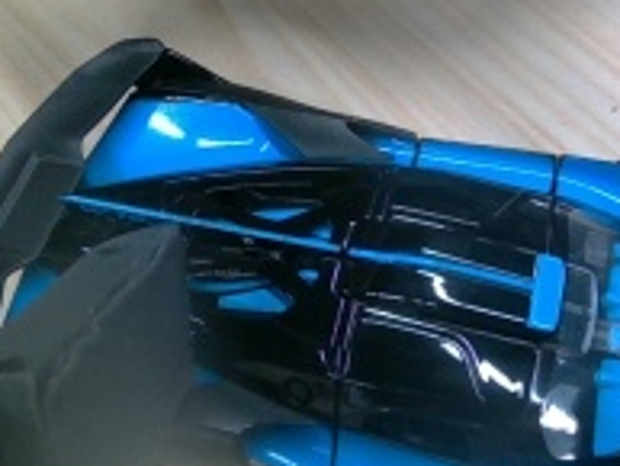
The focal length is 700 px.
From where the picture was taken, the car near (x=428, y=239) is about 9.9 centimetres away.
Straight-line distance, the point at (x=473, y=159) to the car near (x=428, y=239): 2.3 centimetres.
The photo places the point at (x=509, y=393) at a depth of 9.1 centimetres.
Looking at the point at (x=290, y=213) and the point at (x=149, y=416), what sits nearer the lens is the point at (x=149, y=416).
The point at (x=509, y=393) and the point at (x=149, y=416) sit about 4.5 centimetres from each other.
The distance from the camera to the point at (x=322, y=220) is 10.4 centimetres.
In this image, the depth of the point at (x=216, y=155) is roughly 11.9 centimetres.
